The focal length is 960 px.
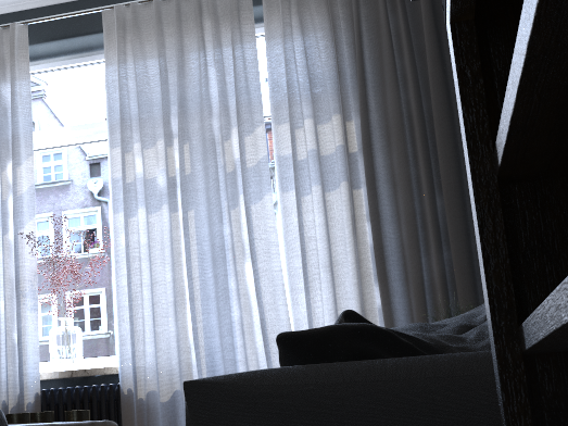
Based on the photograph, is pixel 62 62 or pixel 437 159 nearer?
pixel 437 159

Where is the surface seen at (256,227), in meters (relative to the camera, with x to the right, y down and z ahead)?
(-0.14, 0.07, 4.80)

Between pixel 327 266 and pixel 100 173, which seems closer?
pixel 327 266

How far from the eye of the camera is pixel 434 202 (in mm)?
4700

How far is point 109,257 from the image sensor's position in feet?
17.6

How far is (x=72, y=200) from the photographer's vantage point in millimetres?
5467

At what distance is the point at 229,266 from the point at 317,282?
1.48ft

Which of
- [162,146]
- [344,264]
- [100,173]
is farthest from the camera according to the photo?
[100,173]

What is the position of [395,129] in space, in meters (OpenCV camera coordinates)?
(0.54, -0.41, 4.80)

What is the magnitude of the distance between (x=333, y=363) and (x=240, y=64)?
3.62m

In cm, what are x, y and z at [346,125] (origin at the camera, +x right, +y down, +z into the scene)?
(31, -43, 485)

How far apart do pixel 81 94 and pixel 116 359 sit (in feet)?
5.15

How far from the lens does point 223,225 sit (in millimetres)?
4865

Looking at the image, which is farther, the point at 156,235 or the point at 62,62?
the point at 62,62

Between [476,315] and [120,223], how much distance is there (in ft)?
10.3

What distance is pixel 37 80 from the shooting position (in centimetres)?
565

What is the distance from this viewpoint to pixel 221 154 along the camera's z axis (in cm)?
495

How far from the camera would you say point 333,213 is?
4.77m

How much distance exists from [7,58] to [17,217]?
0.94m

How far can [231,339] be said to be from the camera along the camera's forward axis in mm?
4715

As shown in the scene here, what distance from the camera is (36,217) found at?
216 inches

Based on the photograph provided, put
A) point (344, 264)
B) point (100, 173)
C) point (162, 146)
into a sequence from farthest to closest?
point (100, 173), point (162, 146), point (344, 264)

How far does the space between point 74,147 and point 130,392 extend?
1.55m
